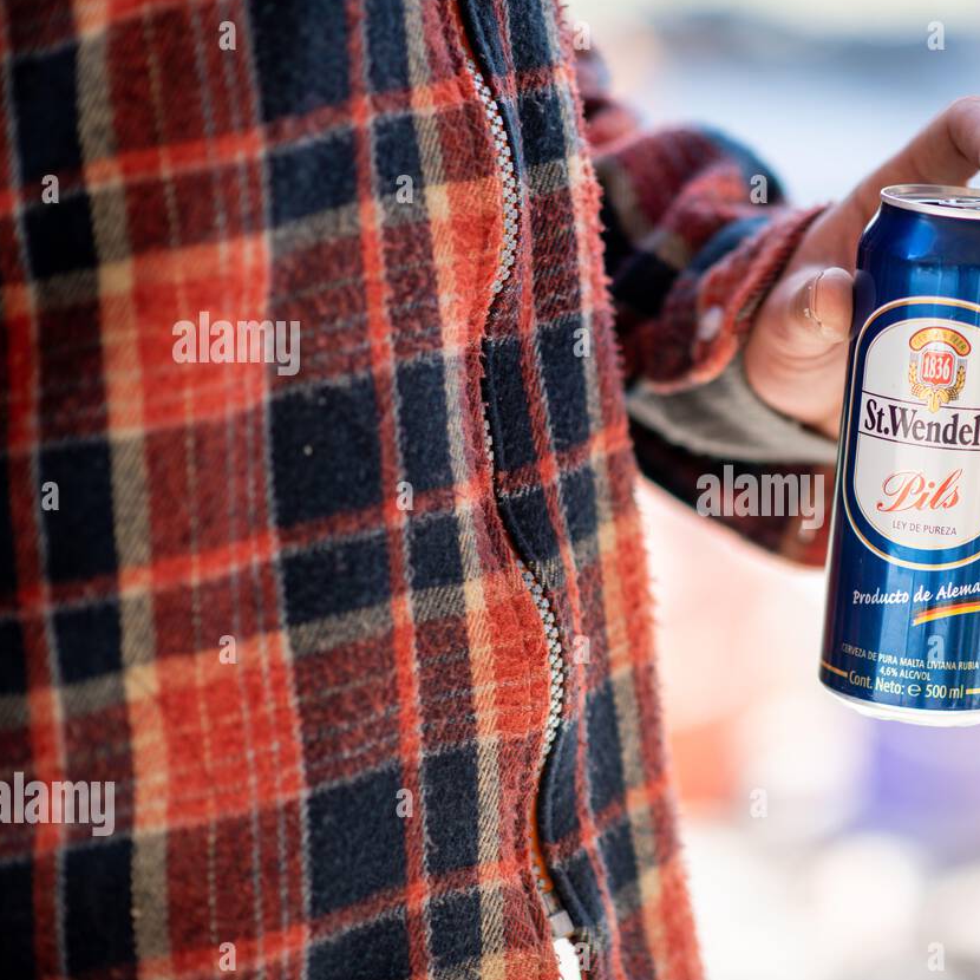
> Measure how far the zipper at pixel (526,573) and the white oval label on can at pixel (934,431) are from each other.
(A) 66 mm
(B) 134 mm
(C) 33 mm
B
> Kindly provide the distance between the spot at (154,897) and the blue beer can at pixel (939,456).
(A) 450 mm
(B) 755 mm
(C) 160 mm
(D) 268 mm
D
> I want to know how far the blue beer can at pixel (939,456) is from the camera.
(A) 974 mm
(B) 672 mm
B
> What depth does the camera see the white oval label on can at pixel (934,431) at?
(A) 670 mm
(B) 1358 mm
A
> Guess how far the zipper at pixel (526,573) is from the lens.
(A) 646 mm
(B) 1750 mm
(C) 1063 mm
A
